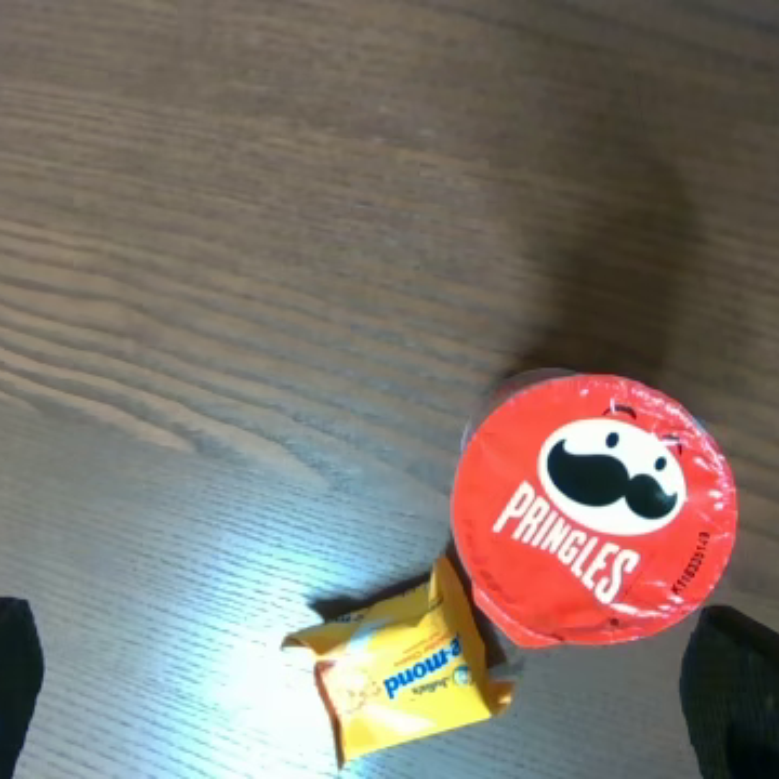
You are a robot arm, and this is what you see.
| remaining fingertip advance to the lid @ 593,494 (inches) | 3.2 |
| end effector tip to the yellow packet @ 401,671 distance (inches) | 7.2 |
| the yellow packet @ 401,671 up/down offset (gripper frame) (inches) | down by 5.4 |
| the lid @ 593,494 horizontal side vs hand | right |
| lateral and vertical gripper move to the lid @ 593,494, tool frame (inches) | right by 2.4 and down by 1.2 |
